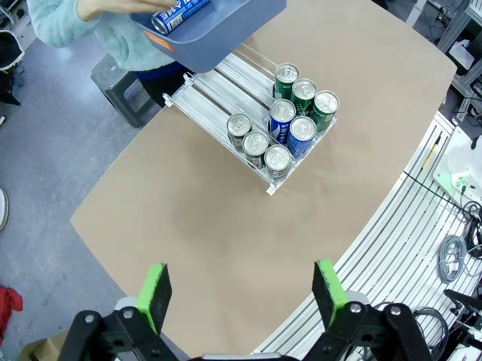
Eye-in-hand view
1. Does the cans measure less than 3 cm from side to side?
no
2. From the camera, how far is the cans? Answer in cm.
It's roughly 52.3 cm from the lens.
